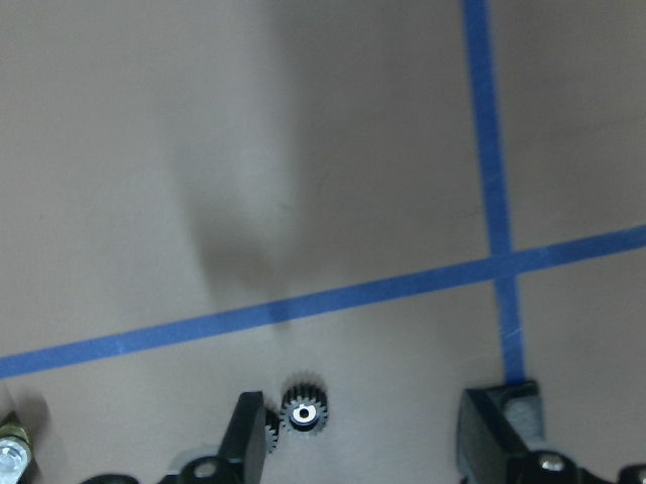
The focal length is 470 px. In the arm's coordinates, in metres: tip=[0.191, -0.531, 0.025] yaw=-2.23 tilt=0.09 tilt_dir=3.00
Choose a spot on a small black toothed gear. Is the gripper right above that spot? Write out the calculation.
Small black toothed gear: at (304, 407)
Spot straight below the gripper: (348, 350)
Gap right in the picture ≈ -0.021 m
Gap up in the picture ≈ -0.025 m
Picture right, in the arm's axes = (cos(yaw), sin(yaw)) = (cos(-2.23), sin(-2.23)) = (-0.612, -0.790)
Picture up, in the arm's axes = (-sin(yaw), cos(yaw)) = (0.790, -0.612)
Move = gap right × picture right + gap up × picture up = -0.021 × (-0.612, -0.790) + (-0.025) × (0.790, -0.612) = (-0.007, 0.032) m
Goal = tip + move = (0.191, -0.531) + (-0.007, 0.032) = (0.184, -0.499) m
Length of the move = √((-0.007)² + 0.032²) = 0.033 m
Lined up (within 0.02 m)? 0.033 ≥ 0.02, so no
